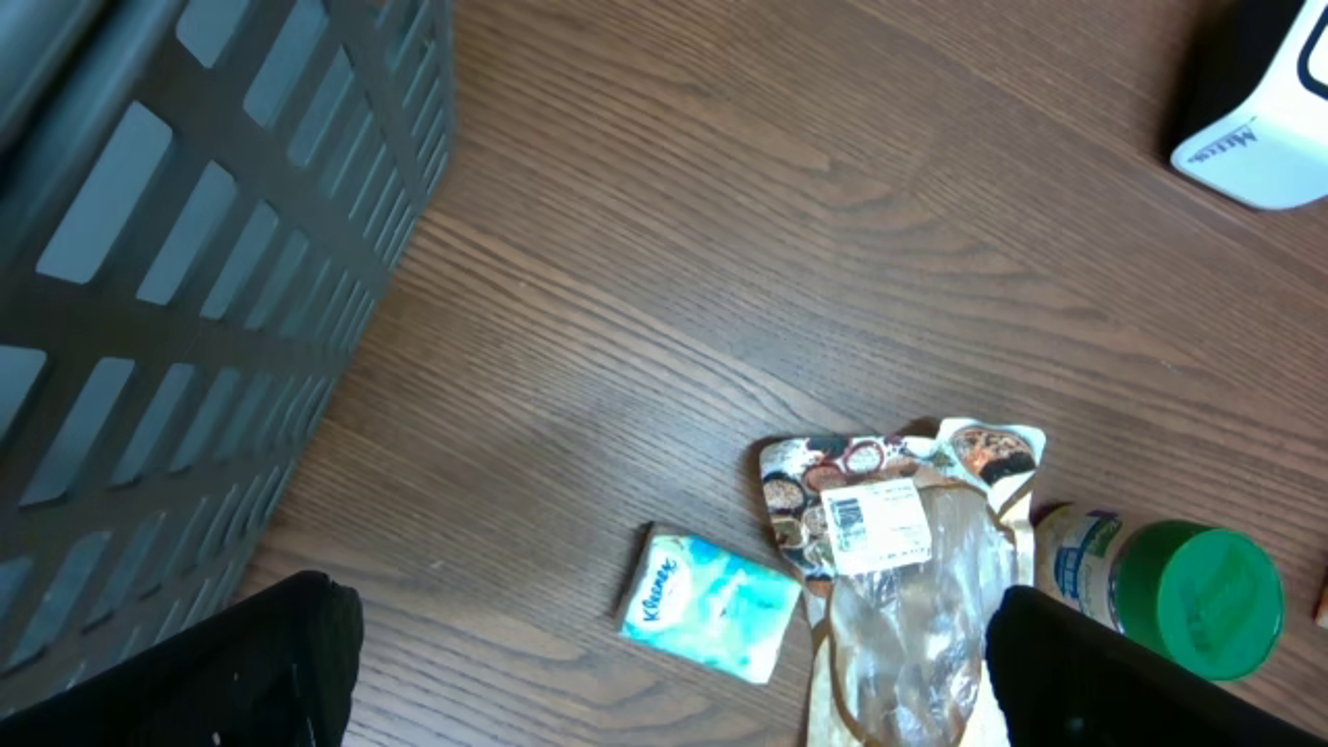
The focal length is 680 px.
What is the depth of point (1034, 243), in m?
0.384
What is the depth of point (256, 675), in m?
0.077
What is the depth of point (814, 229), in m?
0.361
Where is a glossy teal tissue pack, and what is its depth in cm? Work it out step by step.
Location: (708, 602)
Endpoints: (635, 577), (784, 631)
Span in pixels = √((784 − 635)² + (631 − 577)²) = 158 px
Physical span ≈ 7.5 cm
Depth = focal length × physical span ÷ span in pixels = 680 × 7.5 ÷ 158 = 32.3 cm
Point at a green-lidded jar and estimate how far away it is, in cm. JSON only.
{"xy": [1173, 579], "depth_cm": 28.8}
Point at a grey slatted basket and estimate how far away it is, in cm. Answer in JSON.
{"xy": [135, 465], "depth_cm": 14.6}
